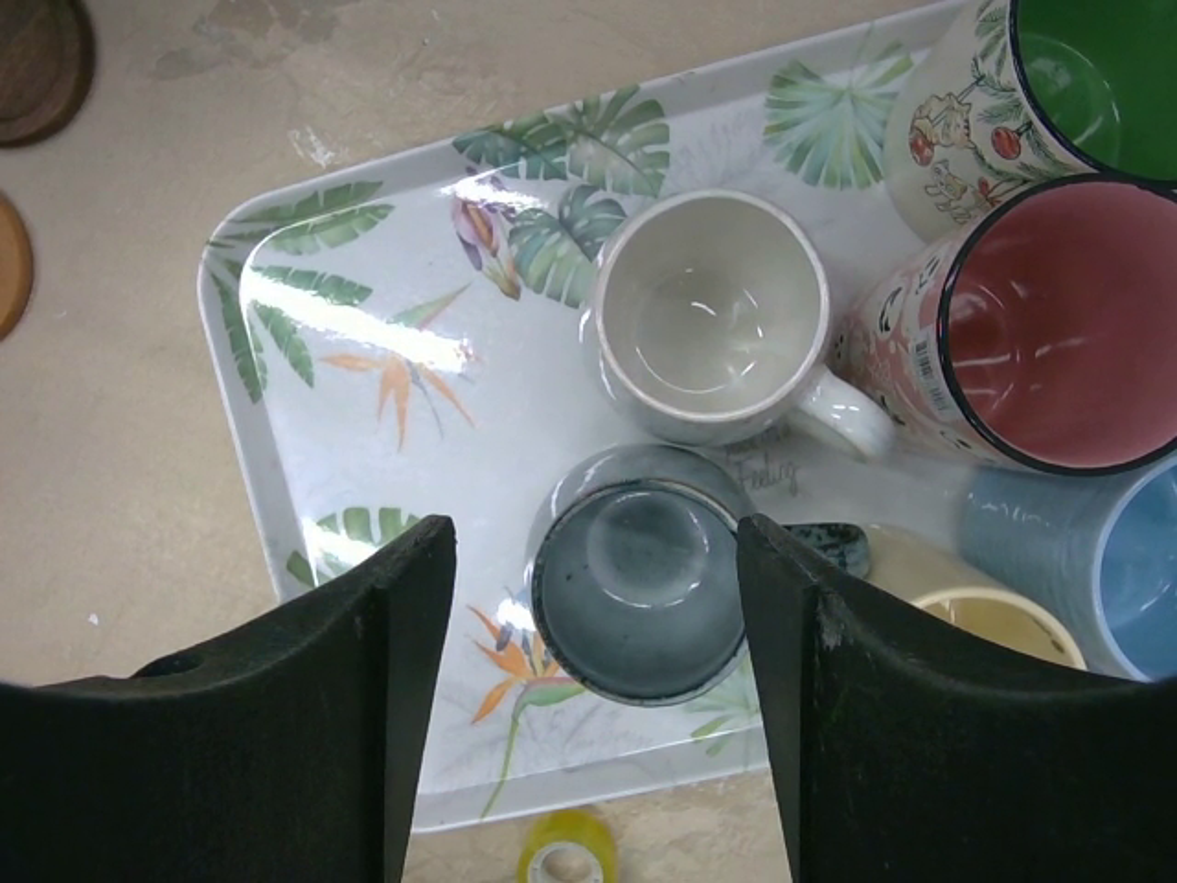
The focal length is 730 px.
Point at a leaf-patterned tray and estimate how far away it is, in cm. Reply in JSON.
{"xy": [390, 302], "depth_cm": 33.7}
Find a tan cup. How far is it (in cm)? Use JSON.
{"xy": [922, 574], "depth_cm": 25.2}
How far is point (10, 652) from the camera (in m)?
0.37
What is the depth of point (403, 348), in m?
0.34
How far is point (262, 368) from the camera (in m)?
0.34
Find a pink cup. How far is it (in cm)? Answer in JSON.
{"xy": [1019, 344], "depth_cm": 29.3}
